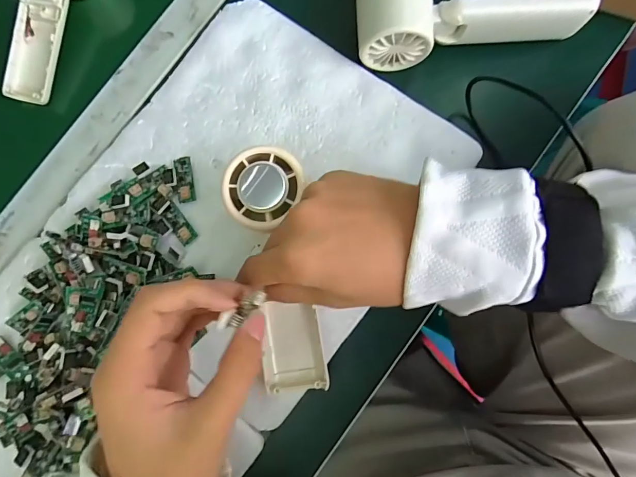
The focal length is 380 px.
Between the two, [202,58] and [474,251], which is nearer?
[474,251]

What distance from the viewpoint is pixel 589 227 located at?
183mm

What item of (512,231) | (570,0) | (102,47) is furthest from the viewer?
(102,47)

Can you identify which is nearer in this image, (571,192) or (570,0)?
(571,192)

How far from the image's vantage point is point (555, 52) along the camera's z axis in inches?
12.63

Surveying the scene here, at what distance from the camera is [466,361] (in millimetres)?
504

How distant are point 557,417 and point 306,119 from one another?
0.316 meters

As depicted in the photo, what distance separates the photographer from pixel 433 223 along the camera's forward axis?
187 mm

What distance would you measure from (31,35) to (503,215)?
0.418 meters

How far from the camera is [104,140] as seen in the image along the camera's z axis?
323 millimetres

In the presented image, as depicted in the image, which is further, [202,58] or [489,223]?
[202,58]

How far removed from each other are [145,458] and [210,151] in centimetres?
21.7

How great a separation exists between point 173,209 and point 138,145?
67 mm

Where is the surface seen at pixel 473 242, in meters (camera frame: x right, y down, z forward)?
(0.073, 0.002, 0.185)

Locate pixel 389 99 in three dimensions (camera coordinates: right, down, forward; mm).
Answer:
(56, -112, 306)

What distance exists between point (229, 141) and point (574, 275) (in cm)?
24.7

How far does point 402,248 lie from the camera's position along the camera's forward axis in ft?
0.628

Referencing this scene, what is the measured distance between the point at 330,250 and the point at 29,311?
244mm

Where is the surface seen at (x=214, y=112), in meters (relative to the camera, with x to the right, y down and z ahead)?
(-0.088, -0.106, 0.313)

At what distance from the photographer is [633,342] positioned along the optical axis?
8.15 inches

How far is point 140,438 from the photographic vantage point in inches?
7.06

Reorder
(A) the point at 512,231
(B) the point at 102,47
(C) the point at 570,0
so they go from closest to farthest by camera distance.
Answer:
1. (A) the point at 512,231
2. (C) the point at 570,0
3. (B) the point at 102,47

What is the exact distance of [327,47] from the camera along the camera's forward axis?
314 millimetres
